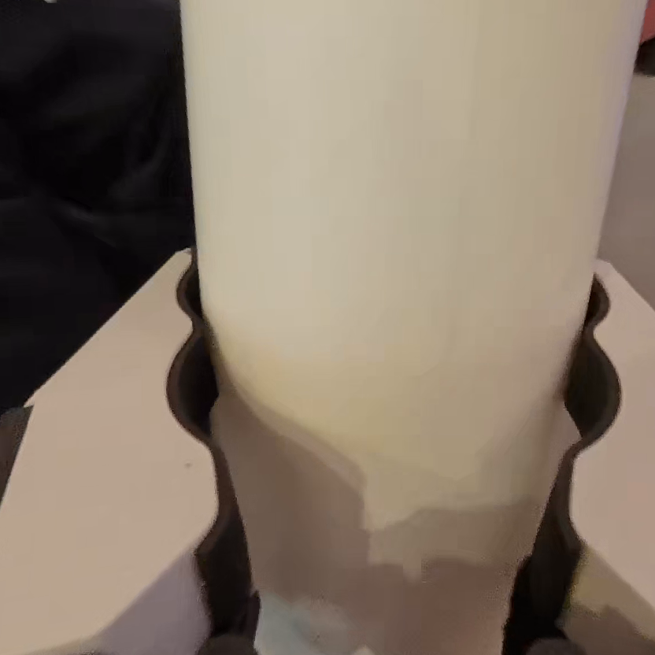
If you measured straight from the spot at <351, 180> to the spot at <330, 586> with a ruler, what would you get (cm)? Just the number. 7.3
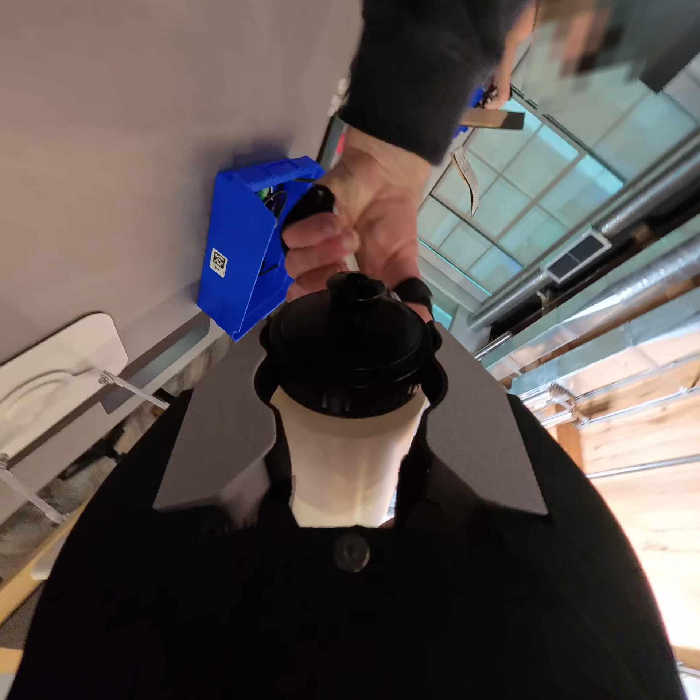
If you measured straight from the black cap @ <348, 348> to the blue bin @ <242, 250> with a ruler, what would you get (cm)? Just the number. 40.1
